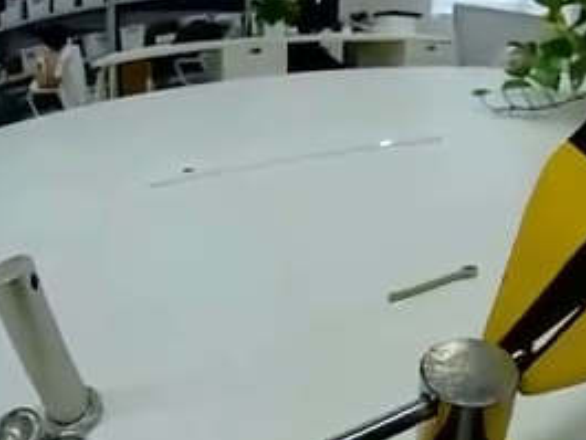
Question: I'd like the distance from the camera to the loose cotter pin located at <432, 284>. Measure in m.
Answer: About 0.221 m from the camera.

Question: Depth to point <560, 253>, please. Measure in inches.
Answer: Depth: 3.2 in.

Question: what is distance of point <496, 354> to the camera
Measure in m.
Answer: 0.083 m or so.

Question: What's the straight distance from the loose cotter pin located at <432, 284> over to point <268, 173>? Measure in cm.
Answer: Estimated: 20.5 cm.

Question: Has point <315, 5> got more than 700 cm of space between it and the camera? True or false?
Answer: false

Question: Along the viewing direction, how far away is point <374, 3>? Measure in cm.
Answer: 499.1 cm from the camera.

